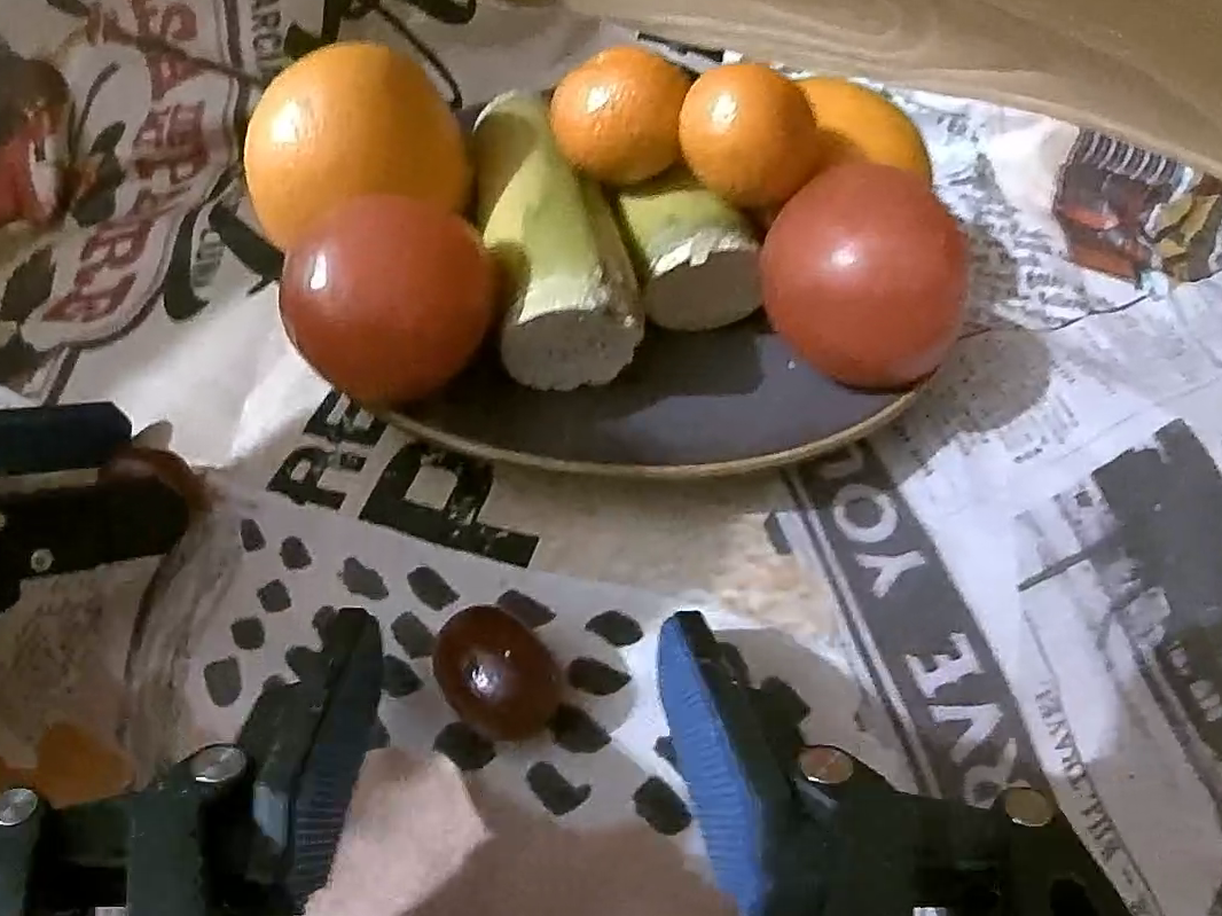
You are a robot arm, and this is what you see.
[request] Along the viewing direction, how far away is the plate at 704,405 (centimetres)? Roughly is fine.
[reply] Roughly 16 centimetres.
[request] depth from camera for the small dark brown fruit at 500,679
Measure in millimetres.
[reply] Roughly 114 millimetres.
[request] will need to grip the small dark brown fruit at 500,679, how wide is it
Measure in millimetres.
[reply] Roughly 25 millimetres.
